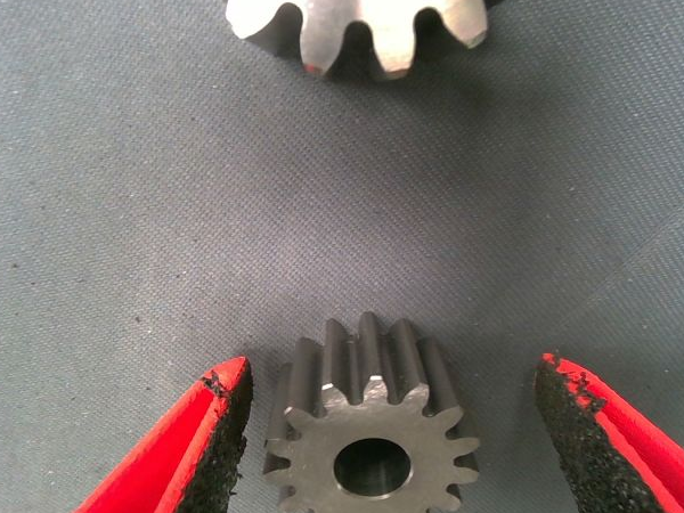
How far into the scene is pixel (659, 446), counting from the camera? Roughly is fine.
63 mm
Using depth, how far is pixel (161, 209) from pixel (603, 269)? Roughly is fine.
99 mm
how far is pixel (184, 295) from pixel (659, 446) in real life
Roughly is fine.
93 mm
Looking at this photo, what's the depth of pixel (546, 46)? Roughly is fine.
81 mm
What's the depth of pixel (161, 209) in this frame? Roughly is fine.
93 mm
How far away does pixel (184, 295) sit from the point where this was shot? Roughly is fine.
100 mm
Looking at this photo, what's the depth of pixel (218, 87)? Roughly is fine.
84 mm
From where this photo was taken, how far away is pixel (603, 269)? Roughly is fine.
97 mm
